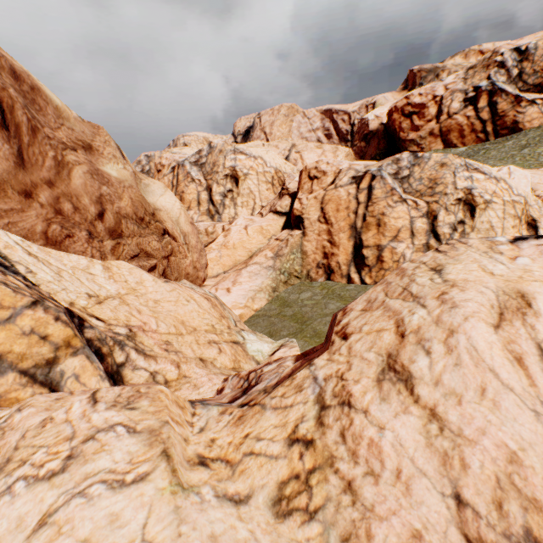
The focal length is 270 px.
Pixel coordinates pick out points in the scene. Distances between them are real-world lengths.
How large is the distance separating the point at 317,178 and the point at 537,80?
4724cm

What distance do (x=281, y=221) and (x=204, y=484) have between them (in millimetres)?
22982

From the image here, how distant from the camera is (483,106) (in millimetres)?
44312

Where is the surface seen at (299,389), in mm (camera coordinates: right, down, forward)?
(333, 1378, 3184)

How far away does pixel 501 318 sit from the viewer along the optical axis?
2633 millimetres

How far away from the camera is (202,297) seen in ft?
42.2

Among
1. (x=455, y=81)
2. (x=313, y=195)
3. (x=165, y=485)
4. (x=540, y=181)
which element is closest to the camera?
(x=165, y=485)

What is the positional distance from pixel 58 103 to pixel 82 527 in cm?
1452

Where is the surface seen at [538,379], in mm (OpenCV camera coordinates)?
(2284, 926, 2324)

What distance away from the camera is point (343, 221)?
18656 mm

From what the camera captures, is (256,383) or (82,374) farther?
(82,374)

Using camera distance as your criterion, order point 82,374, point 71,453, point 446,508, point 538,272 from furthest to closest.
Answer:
point 82,374
point 538,272
point 71,453
point 446,508

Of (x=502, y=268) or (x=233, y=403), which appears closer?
(x=502, y=268)

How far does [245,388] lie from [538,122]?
60.6 m

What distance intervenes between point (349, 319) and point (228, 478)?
7.36 feet

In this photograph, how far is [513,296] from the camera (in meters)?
2.74

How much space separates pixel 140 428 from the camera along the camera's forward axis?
8.90ft

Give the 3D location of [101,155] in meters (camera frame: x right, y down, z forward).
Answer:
(-7.79, -5.30, 12.43)

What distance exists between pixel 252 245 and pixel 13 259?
53.3 feet

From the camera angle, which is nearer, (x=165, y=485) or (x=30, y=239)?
(x=165, y=485)

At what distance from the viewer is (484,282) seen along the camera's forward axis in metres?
2.95

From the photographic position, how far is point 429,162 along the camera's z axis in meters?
17.6

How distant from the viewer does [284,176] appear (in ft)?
119
